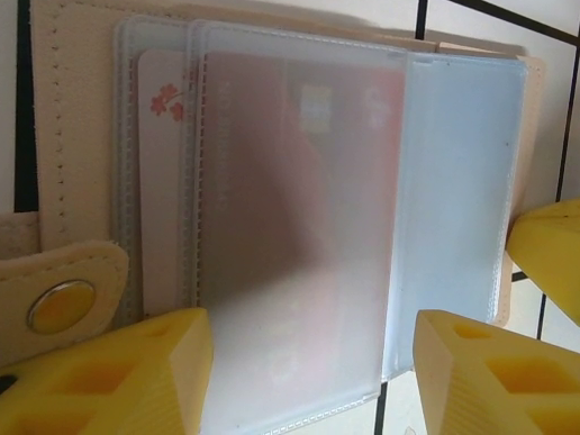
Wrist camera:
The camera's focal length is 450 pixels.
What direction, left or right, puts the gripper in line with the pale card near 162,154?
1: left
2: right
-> 1
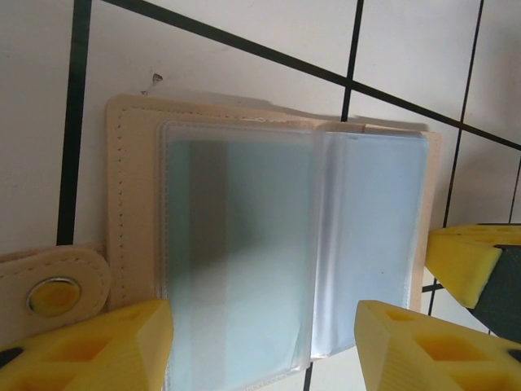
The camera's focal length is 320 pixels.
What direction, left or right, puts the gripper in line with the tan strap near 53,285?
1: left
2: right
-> 1
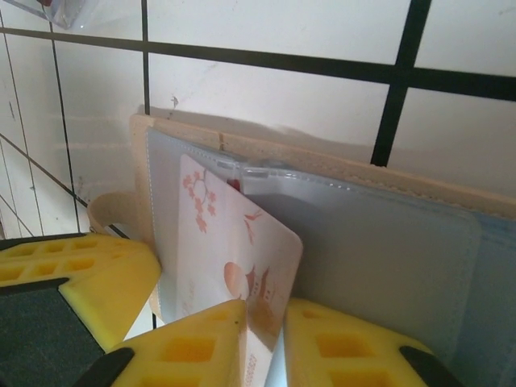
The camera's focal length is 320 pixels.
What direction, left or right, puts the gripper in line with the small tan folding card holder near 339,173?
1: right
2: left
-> 1
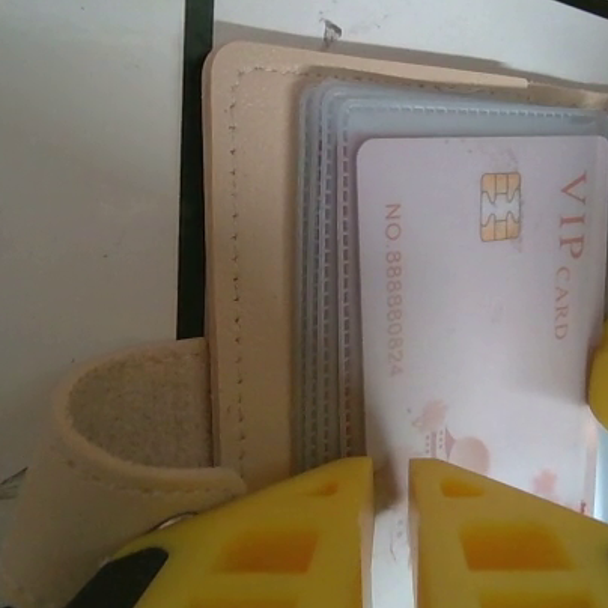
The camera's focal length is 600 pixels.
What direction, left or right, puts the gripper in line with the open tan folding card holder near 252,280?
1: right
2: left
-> 2
